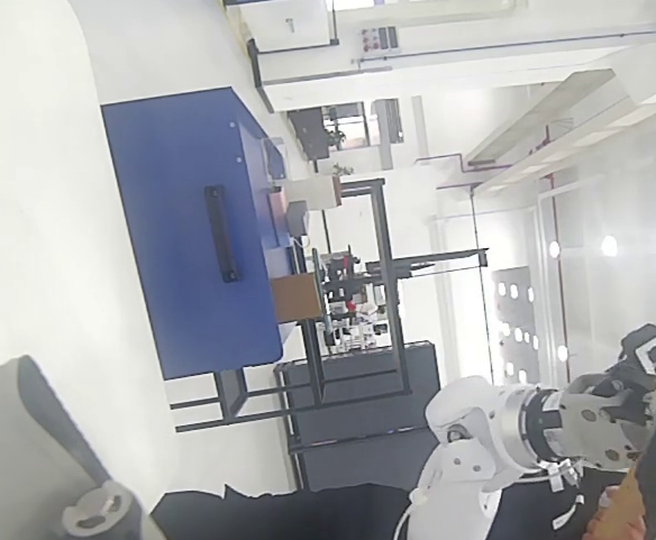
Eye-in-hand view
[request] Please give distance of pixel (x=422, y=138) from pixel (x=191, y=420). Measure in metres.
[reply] 6.61
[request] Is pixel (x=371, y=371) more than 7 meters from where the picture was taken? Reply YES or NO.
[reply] NO.
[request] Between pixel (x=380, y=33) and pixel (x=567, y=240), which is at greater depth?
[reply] pixel (x=567, y=240)
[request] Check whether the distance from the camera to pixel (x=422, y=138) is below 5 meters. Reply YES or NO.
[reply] NO.
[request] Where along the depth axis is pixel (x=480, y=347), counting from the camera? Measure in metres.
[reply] 7.27
